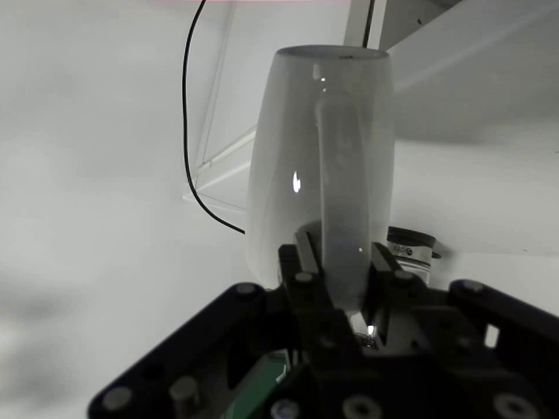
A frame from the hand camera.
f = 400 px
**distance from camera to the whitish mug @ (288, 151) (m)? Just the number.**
0.167

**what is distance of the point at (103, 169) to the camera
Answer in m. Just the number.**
0.804

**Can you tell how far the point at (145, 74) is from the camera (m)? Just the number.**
0.839

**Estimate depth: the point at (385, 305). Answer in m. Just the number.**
0.125

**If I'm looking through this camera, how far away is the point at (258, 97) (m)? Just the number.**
0.544

